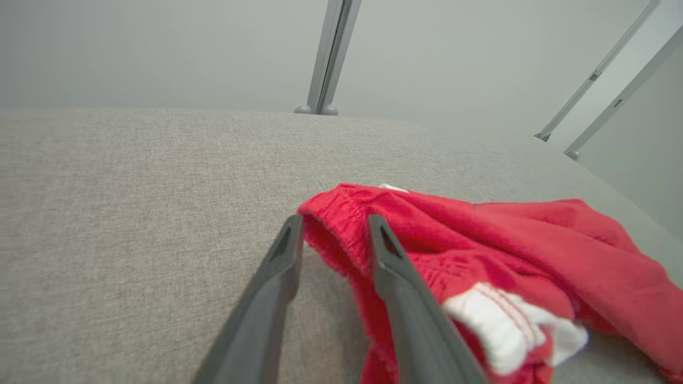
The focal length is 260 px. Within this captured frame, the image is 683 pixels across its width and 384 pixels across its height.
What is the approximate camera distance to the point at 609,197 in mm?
398

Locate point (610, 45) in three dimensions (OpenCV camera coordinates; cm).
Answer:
(90.7, -54.2, 82.4)

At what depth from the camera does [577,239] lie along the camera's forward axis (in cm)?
13.8

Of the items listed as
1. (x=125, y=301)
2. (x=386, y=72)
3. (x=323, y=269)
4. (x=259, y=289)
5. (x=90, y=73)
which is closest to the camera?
(x=259, y=289)

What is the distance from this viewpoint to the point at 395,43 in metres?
0.575

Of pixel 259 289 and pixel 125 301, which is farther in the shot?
pixel 125 301

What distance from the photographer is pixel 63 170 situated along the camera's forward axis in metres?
0.152

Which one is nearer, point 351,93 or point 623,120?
point 351,93

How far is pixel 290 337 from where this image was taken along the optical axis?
0.392 ft

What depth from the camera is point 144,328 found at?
106 millimetres

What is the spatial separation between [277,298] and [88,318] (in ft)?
0.312

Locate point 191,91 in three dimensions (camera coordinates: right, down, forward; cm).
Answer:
(-28.1, -21.2, 47.8)

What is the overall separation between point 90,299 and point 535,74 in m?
1.107

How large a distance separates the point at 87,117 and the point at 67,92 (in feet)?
1.108

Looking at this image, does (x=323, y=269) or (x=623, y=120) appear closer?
(x=323, y=269)

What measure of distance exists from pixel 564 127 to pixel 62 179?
137.7 centimetres

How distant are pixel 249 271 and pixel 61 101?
0.536 metres

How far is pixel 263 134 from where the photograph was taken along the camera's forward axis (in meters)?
0.242

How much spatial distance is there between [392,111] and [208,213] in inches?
25.72

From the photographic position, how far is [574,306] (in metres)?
0.125

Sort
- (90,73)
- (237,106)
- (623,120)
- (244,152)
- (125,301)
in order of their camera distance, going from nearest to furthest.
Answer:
(125,301) < (244,152) < (90,73) < (237,106) < (623,120)

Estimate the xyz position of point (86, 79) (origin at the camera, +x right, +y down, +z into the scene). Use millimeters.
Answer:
(-413, -204, 400)

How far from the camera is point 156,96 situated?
45.9 centimetres
